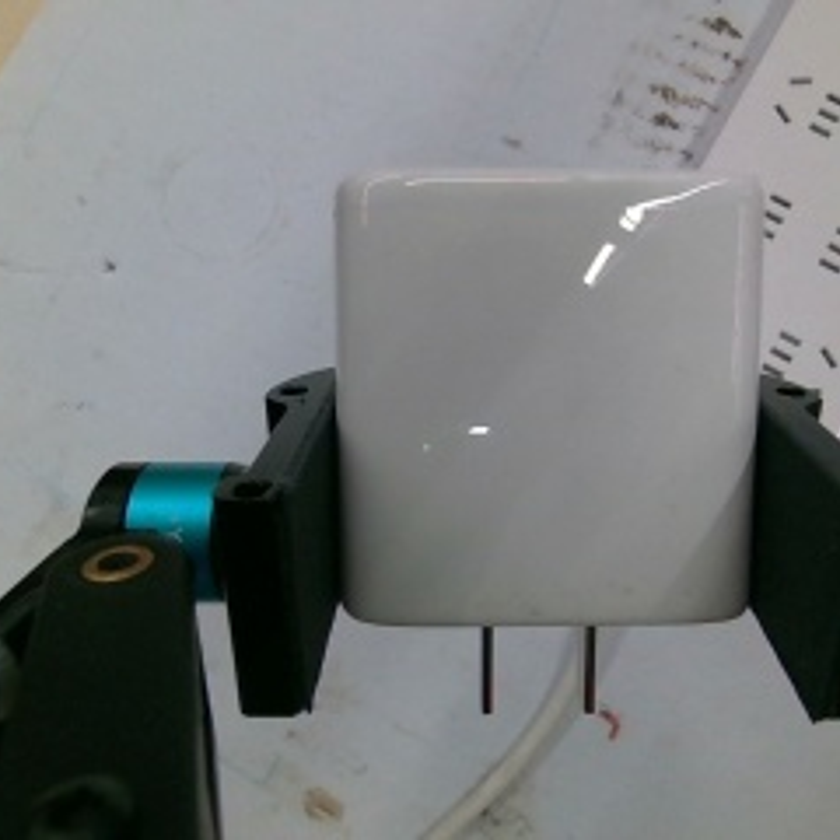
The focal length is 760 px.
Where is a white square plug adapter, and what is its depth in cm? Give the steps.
Location: (551, 288)
Endpoints: (549, 173), (549, 624)
Apparent size = 624 - 173 = 451 px
Real size ≈ 5.4 cm
Distance = focal length × real size / apparent size = 760 × 5.4 / 451 = 9.1 cm
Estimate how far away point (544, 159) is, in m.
0.304
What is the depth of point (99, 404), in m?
0.310
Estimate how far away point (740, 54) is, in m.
0.302
